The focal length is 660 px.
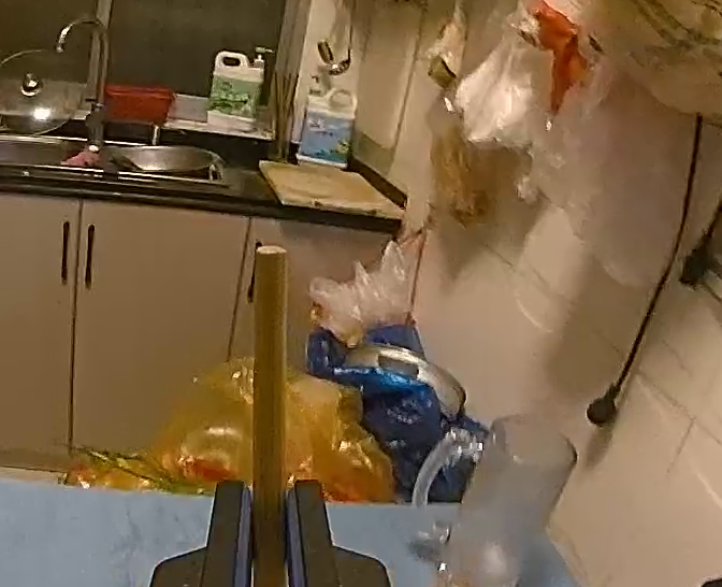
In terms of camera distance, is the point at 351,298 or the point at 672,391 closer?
the point at 672,391

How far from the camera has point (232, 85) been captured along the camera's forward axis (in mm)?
1802

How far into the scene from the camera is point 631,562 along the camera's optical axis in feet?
2.22

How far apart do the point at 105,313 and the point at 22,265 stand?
218 mm

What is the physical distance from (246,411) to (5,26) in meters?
1.51

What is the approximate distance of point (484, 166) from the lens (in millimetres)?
1079

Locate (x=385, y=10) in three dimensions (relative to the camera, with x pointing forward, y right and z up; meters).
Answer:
(1.622, 0.080, 0.739)

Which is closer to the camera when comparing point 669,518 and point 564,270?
point 669,518

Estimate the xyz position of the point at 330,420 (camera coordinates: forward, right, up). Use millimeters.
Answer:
(931, -42, -181)

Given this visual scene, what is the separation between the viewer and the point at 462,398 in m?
1.07

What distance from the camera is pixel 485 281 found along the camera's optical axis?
1.11m

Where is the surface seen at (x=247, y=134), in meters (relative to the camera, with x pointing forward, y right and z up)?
(1.844, -0.317, 0.457)

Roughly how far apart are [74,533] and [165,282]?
3.145ft

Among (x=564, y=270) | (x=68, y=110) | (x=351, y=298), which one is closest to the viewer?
(x=564, y=270)

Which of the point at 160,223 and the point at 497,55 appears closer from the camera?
the point at 497,55

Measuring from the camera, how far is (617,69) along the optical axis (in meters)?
0.64

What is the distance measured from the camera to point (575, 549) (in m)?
0.78

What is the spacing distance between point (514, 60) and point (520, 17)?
0.267ft

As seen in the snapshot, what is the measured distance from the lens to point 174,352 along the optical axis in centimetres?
146.3

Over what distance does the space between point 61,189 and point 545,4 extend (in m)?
1.00

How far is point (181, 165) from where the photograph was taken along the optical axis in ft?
5.05

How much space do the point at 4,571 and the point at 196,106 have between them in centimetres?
164.4

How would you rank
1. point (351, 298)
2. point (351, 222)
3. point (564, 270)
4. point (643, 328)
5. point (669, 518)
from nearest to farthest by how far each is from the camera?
point (669, 518), point (643, 328), point (564, 270), point (351, 298), point (351, 222)
